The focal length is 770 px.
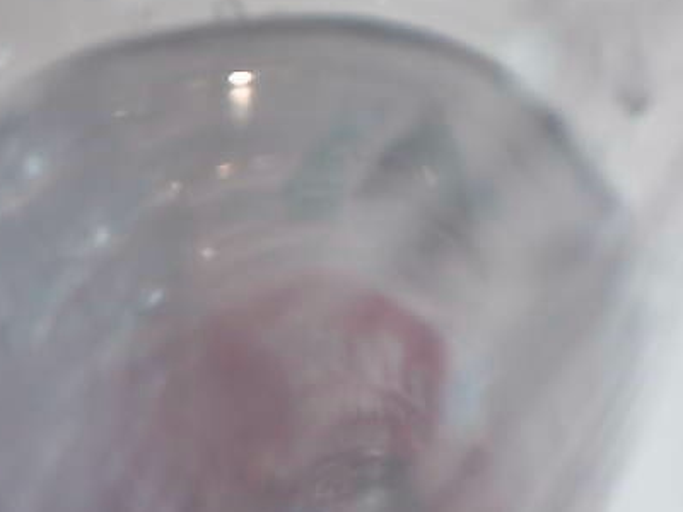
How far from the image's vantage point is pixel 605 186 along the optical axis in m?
0.262

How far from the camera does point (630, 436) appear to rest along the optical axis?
0.178m

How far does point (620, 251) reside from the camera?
0.242 metres

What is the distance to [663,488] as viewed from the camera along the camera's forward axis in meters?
0.168

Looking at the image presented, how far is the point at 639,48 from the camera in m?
0.303

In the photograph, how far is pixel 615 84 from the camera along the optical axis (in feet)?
0.958

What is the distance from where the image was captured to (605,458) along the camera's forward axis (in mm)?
177

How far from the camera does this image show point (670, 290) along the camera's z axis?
206mm
